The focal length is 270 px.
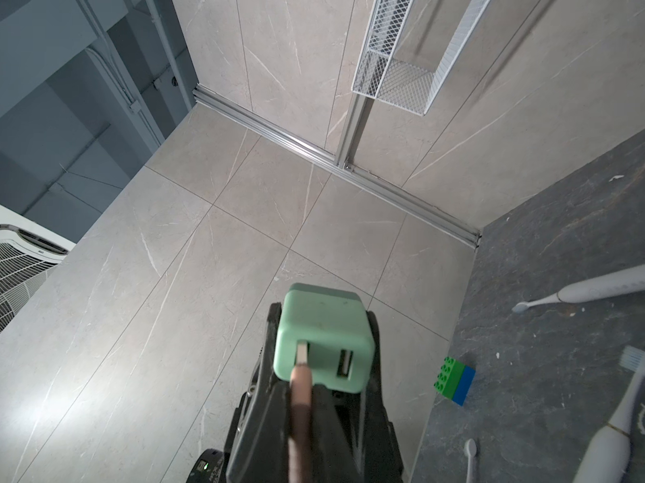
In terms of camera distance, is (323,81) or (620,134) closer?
(620,134)

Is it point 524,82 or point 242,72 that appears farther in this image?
point 242,72

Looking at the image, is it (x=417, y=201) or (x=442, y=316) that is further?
(x=417, y=201)

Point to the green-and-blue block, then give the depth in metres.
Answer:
(456,381), 0.501 metres

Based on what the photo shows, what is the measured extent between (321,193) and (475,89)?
425 mm

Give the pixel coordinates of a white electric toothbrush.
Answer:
(626, 283)

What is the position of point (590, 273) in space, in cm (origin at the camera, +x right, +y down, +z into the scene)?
(36.0, 4.0, 39.4)

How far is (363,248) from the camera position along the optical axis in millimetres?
762

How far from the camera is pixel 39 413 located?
522 mm

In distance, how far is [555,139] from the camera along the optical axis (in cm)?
51.1

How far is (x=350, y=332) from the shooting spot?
0.110m

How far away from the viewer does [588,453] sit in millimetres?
281

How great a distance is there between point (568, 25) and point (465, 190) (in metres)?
0.345

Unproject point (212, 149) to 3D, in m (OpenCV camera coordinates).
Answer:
(-0.336, -0.261, 0.798)

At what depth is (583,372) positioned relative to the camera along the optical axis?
13.37 inches

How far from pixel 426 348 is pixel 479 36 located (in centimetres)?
60.2

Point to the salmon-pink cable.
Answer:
(301, 418)

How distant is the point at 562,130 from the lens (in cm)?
49.2

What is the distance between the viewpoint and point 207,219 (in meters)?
0.720

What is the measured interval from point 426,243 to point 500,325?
32.2 centimetres
